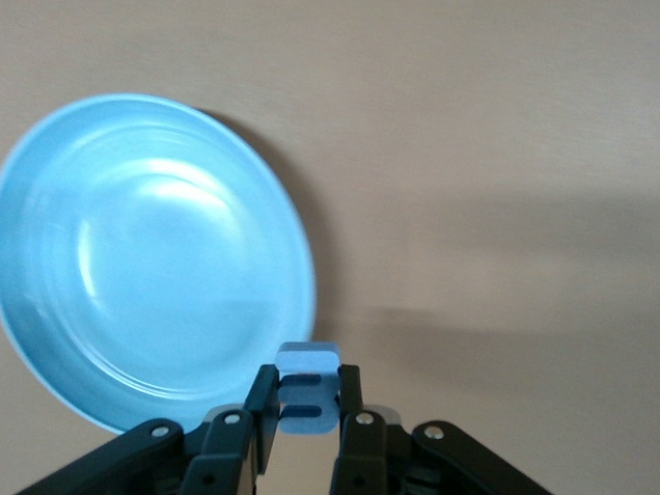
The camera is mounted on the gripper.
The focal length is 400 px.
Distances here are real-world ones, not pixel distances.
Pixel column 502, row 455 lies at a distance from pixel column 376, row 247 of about 5.7 inches.
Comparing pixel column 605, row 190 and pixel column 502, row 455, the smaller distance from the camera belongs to pixel column 605, row 190.
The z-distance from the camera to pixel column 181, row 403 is 9.8 inches.
